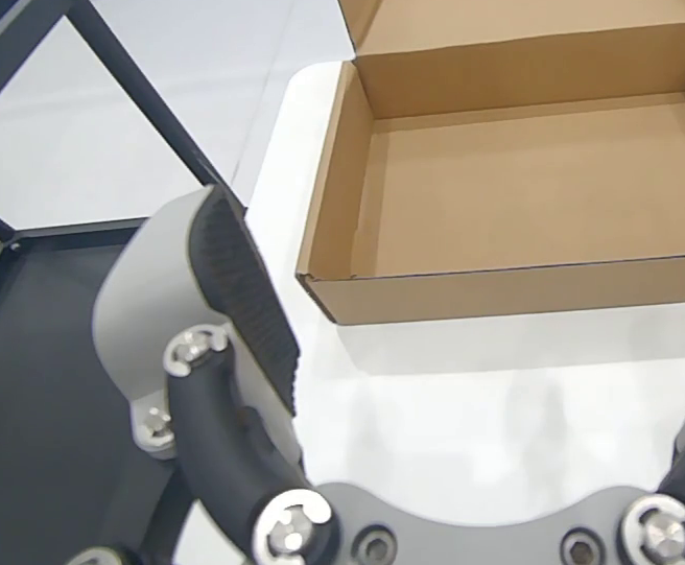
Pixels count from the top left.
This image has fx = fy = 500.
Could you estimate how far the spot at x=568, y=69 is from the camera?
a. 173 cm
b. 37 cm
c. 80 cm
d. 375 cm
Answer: b.
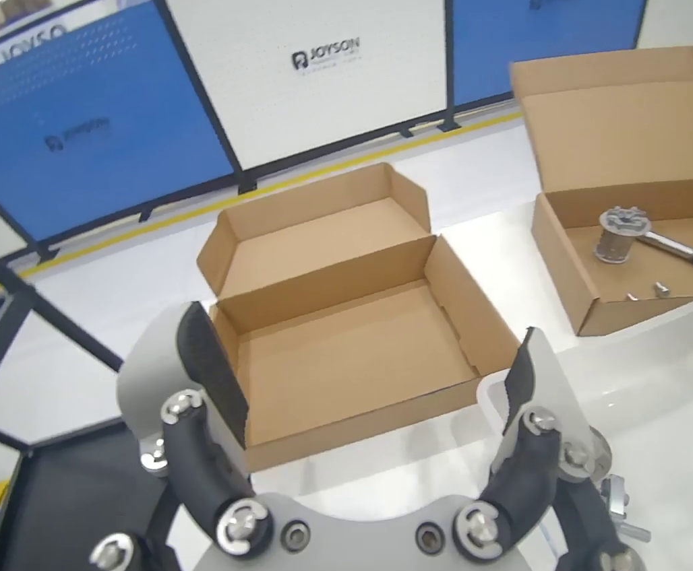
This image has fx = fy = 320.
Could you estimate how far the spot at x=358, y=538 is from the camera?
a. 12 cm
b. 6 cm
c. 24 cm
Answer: b.
